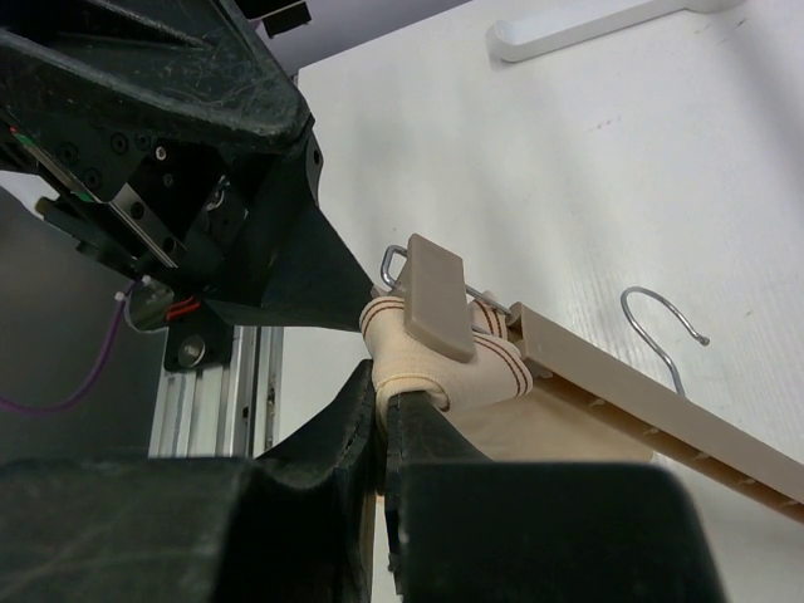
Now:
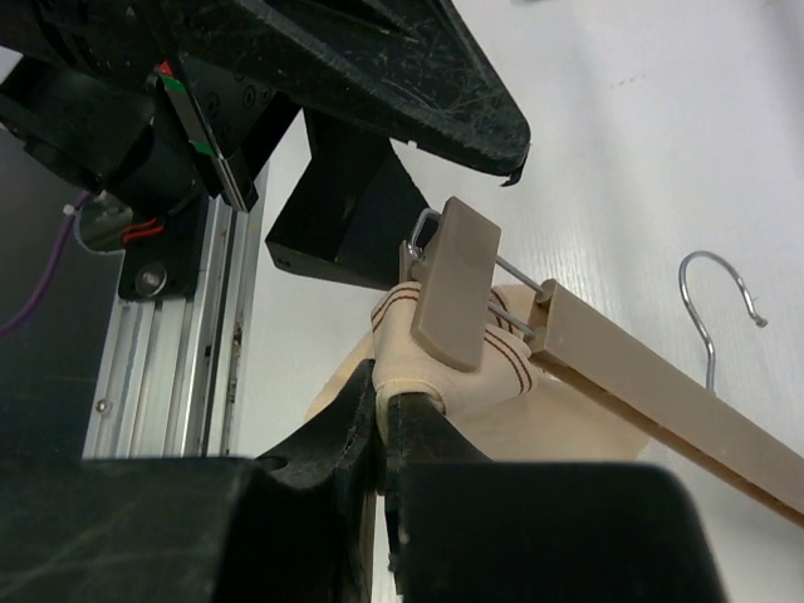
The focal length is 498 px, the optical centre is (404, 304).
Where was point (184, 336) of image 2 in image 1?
[223, 399]
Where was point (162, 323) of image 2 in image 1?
[203, 390]
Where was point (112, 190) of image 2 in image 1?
[154, 275]
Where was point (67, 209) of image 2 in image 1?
[118, 295]
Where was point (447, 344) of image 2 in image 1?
moved
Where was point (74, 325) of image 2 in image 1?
[128, 399]
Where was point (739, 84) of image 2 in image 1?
[708, 115]
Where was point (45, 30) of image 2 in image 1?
moved
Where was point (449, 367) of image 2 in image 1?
moved
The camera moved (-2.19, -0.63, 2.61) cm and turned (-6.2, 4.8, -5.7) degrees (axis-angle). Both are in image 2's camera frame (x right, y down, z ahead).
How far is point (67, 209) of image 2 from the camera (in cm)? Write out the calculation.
In image 1: (118, 295)
Lens distortion: small
Corrected for the turn = (118, 295) rotated by (6.2, -4.8, 5.7) degrees = (61, 206)
Disparity in x = 61 - 67 = -6 px, too small to triangulate
Estimated depth ≈ 45.8 cm
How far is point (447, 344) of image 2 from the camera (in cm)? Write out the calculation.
In image 1: it moved, so can't triangulate
Estimated depth ≈ 12.4 cm
